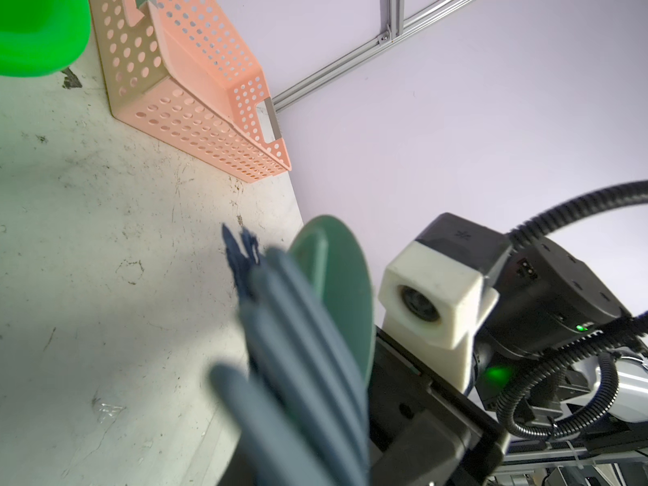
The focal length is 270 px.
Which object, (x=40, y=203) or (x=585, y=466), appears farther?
(x=585, y=466)

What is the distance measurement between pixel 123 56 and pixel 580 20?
0.922 metres

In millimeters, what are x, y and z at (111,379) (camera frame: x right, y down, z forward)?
(-149, 89, 177)

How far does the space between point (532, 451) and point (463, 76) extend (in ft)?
2.410

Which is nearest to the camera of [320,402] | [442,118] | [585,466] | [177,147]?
[320,402]

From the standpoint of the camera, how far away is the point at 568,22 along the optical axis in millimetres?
676

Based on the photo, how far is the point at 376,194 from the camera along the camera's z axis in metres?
0.785

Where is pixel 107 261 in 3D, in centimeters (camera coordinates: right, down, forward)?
(-17.0, 1.4, 19.8)

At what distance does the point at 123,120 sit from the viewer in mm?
247

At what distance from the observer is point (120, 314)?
19.5 centimetres

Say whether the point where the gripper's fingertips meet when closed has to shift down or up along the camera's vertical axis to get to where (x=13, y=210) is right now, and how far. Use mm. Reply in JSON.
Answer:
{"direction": "up", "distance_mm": 69}

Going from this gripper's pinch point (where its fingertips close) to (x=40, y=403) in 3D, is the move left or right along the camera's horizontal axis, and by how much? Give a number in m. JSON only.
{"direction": "left", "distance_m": 0.148}

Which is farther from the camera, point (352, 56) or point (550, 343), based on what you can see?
point (352, 56)

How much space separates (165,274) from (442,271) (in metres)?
0.241

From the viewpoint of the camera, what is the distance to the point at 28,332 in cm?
14.0

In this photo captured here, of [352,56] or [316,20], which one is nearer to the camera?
[316,20]

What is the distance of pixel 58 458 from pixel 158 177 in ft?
0.750

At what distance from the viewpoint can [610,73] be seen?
660mm

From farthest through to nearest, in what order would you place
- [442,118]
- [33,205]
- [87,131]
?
[442,118]
[87,131]
[33,205]

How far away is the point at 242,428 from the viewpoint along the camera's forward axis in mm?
62

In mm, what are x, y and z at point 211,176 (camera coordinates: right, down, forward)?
(-164, -90, 380)

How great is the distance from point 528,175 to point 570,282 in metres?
0.658

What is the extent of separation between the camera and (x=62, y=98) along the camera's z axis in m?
0.199

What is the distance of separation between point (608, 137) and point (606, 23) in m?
0.231

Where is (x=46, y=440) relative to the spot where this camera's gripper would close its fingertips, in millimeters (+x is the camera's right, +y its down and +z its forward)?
(-142, 53, 42)

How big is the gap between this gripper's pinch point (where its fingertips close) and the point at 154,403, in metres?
0.175

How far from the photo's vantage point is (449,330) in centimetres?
11.1
